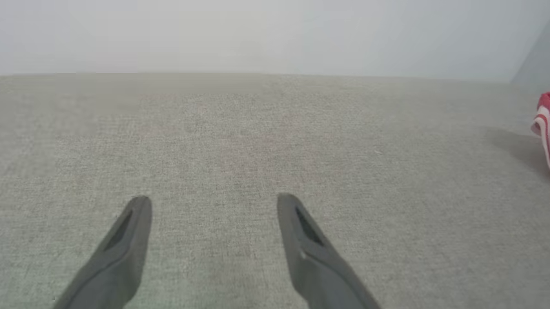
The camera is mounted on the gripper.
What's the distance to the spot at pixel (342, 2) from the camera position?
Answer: 0.53 metres
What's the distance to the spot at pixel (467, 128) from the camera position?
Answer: 0.29 metres
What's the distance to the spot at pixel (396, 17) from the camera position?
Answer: 0.57 metres
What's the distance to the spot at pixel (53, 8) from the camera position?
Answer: 0.42 metres
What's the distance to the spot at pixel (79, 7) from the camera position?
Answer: 0.43 metres
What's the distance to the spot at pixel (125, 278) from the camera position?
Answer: 0.07 metres
